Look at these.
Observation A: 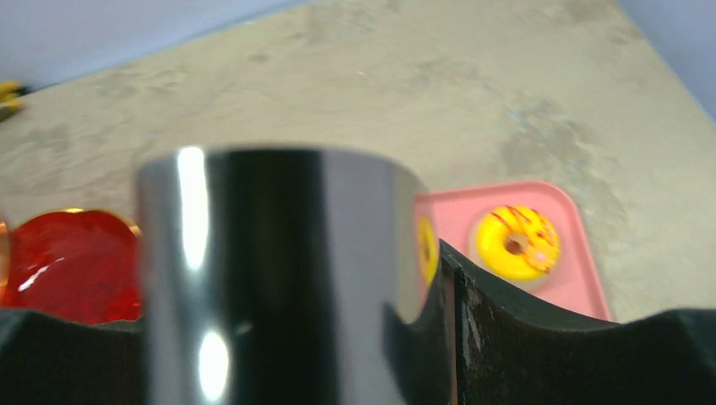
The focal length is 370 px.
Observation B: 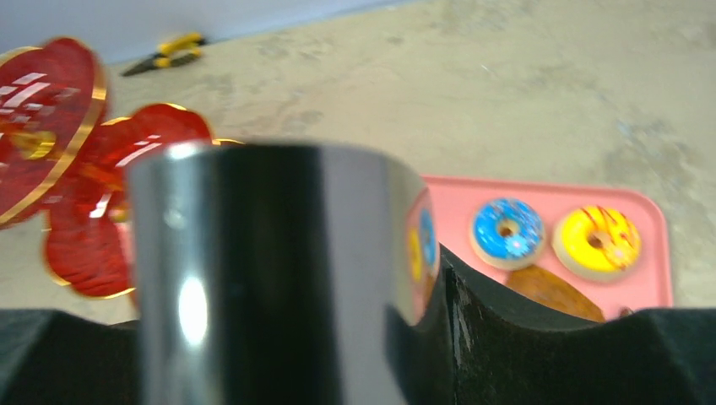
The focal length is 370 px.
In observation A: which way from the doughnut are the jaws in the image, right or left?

left

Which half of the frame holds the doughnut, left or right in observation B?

right

